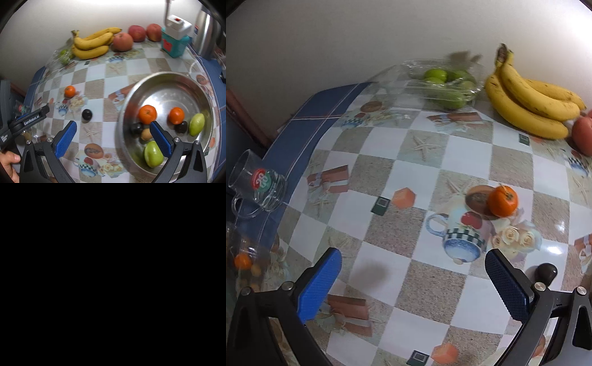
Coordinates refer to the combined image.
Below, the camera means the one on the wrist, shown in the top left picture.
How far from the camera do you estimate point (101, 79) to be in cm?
25.2

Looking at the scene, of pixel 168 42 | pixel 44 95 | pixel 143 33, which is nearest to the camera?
pixel 168 42

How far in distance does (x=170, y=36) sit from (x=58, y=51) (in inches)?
21.55

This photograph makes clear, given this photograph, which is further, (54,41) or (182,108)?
(54,41)

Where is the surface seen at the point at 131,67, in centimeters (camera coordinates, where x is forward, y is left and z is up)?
(24.0, -5.7, 8.7)

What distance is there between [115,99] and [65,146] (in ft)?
0.534

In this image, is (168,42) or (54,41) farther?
(54,41)

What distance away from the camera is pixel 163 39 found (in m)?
0.199

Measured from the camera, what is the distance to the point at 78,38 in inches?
10.92

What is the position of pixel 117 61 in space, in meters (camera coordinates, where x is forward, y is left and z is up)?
(0.263, -0.018, 0.113)

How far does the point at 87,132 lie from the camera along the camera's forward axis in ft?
0.662

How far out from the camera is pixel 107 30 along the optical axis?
0.265 m

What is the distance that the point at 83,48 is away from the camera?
28.3cm

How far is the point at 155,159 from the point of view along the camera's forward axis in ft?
0.359

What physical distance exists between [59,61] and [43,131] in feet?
1.036

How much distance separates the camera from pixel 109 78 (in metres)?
0.245

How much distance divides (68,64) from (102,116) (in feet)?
1.014
